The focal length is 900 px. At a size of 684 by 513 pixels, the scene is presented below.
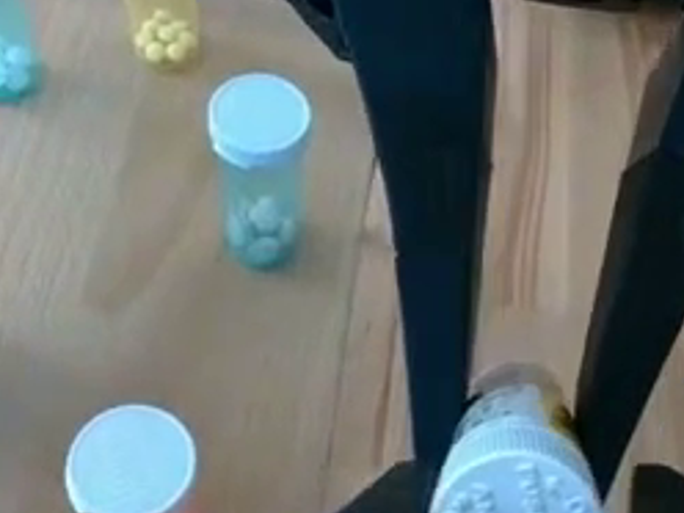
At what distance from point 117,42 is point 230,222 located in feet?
0.30

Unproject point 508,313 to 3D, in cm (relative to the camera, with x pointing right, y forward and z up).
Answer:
(8.8, 45.9, -3.0)

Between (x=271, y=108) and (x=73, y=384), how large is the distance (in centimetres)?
9.8

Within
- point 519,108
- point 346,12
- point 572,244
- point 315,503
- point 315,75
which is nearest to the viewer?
point 346,12

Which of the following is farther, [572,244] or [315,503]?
[572,244]

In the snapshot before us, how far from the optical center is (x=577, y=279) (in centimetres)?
47.2

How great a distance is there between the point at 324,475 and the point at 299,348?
1.62 inches

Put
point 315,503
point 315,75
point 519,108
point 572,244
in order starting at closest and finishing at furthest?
point 315,503 → point 315,75 → point 572,244 → point 519,108

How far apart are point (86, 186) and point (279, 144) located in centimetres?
8.7

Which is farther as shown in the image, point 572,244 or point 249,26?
point 572,244

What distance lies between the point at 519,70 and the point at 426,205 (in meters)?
0.44

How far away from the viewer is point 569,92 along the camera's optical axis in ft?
1.77

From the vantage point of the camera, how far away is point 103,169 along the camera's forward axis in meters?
0.31

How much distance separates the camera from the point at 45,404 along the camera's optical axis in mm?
264

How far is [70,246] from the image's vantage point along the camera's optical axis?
291 millimetres

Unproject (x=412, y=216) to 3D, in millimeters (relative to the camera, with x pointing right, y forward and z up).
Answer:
(10, 126, 5)

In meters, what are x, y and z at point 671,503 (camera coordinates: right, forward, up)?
(0.034, 0.086, -0.025)

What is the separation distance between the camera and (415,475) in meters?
0.10

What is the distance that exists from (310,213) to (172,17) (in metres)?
0.09

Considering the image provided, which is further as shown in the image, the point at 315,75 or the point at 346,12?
the point at 315,75

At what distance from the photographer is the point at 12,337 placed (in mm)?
274

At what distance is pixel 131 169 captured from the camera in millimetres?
308

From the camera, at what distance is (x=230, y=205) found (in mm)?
275
